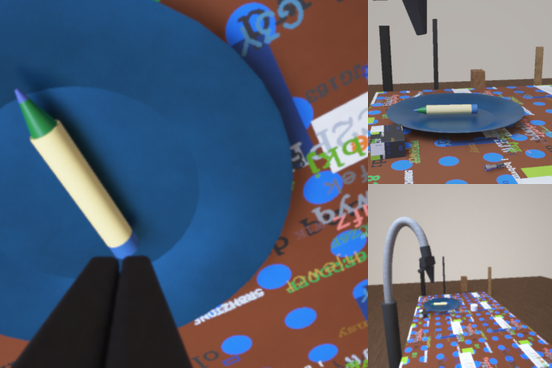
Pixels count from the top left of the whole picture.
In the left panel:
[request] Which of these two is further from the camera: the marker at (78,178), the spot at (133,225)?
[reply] Farther: the spot at (133,225)
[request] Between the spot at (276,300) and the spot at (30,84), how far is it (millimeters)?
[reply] Estimated: 231 millimeters.
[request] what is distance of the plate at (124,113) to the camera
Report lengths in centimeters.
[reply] The plate at (124,113) sits about 22.5 centimeters away.
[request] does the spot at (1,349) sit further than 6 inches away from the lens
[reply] Yes.
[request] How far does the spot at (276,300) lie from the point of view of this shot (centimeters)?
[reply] Its depth is about 32.8 centimeters.
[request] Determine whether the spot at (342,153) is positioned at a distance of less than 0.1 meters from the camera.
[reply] No.
